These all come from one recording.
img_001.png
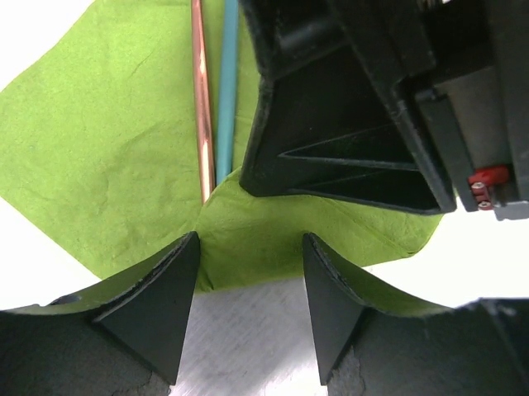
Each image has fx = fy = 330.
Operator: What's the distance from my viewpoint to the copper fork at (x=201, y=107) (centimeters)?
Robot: 15.5 centimetres
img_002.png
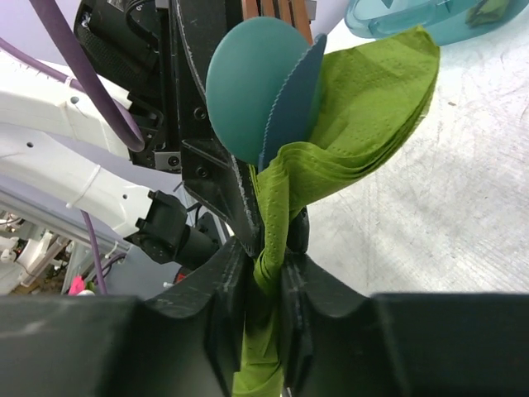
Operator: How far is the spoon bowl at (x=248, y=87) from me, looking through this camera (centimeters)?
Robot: 9.5 centimetres
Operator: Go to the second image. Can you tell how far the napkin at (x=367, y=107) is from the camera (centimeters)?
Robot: 10.0 centimetres
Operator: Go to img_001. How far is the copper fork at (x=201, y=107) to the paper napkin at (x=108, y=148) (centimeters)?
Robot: 4.9 centimetres
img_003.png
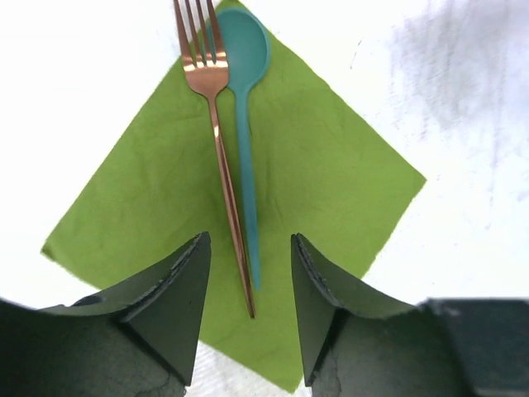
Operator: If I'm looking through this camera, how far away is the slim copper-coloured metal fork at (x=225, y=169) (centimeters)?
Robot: 21.2 centimetres
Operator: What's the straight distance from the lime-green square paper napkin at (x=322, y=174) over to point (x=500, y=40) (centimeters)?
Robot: 19.0 centimetres
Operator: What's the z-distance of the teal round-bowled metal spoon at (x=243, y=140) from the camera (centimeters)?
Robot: 21.2 centimetres
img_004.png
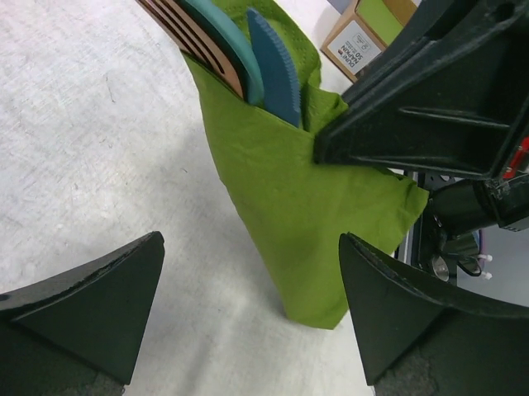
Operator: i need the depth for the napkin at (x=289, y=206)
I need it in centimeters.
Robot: 15.1 centimetres
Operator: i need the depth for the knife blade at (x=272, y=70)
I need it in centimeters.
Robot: 10.7 centimetres
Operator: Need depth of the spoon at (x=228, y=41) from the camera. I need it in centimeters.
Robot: 9.4 centimetres
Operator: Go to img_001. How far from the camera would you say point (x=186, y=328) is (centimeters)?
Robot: 15.0 centimetres
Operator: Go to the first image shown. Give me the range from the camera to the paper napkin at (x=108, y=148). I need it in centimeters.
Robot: 15.4 centimetres
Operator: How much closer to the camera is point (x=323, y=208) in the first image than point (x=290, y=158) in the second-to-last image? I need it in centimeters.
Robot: 7.1 centimetres
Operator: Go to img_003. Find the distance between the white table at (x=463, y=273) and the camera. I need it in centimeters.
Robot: 29.3 centimetres
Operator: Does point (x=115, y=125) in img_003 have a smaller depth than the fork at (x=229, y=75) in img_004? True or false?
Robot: False
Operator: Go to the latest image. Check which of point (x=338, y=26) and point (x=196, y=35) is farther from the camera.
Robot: Point (x=338, y=26)
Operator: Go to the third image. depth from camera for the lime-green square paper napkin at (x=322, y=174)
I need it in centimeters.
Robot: 23.8 centimetres
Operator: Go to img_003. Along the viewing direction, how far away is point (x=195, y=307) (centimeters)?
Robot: 11.8 centimetres
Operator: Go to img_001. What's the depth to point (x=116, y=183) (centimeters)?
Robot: 15.2 centimetres
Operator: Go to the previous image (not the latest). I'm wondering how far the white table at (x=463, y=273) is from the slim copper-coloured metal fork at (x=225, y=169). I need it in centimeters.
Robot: 23.8 centimetres
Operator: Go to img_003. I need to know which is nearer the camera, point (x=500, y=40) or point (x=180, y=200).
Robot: Point (x=180, y=200)
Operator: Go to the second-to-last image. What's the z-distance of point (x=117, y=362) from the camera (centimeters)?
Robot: 5.9 centimetres
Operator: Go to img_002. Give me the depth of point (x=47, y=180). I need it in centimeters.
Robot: 38.1 centimetres
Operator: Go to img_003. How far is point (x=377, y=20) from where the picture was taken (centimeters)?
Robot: 23.2 centimetres
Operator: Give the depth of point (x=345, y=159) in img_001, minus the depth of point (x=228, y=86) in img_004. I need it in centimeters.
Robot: -2.4 centimetres
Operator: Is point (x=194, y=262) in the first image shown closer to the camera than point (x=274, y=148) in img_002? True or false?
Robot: False
